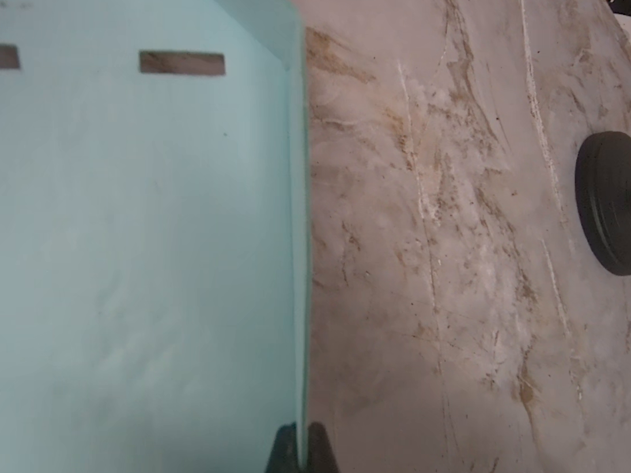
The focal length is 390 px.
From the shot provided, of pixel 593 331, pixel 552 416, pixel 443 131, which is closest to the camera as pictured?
pixel 443 131

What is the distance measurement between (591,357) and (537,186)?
12.5cm

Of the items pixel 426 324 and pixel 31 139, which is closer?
pixel 31 139

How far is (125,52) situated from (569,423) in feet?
1.075

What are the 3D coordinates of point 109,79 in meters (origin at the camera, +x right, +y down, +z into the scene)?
(-0.057, -0.041, 0.104)

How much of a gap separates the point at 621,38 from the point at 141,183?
1.621 ft

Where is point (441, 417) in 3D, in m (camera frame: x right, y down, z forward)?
(0.066, 0.090, 0.213)

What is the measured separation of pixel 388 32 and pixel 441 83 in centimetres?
4.6

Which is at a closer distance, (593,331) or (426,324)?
(426,324)

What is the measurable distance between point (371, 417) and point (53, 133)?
0.555 feet

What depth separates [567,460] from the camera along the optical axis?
0.268m

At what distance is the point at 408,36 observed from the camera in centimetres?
23.3

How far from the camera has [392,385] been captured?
0.650 ft

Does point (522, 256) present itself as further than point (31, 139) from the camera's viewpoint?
Yes

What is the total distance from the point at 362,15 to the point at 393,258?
127mm

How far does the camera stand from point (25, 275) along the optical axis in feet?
0.313

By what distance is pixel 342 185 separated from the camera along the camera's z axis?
0.195 m

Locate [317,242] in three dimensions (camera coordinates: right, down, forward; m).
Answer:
(0.001, 0.002, 0.184)

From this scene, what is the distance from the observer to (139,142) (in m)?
0.107

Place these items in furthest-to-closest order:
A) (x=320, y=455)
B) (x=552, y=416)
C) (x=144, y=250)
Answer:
(x=552, y=416) > (x=144, y=250) > (x=320, y=455)

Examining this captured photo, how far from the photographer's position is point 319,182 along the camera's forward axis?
0.188 meters

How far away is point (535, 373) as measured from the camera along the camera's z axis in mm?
261

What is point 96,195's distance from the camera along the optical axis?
0.336ft
